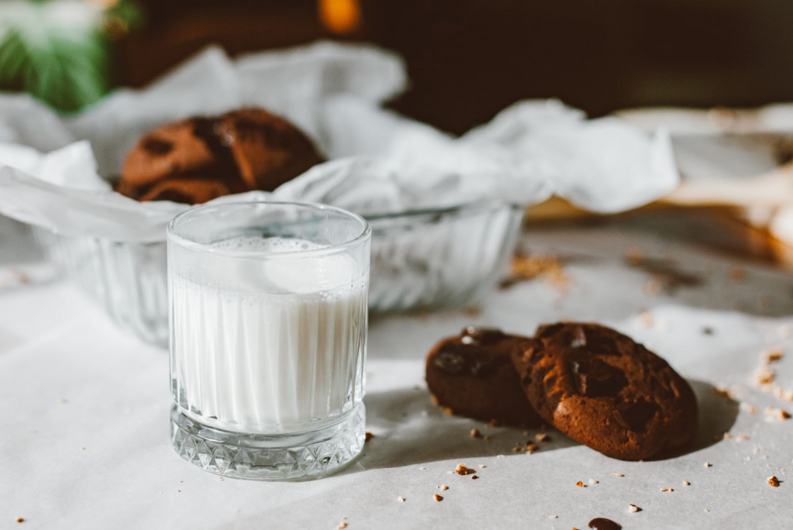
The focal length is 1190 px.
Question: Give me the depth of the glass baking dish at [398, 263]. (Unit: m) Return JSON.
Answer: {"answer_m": 0.575}

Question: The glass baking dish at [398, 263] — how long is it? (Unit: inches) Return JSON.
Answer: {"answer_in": 8.4}

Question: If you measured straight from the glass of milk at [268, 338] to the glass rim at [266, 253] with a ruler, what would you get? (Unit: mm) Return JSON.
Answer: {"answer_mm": 33}

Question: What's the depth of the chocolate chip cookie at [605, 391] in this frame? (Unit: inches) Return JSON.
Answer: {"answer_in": 18.4}

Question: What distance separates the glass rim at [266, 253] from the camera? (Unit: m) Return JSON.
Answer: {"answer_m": 0.426}

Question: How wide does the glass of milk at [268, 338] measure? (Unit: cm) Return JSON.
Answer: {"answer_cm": 7.4}

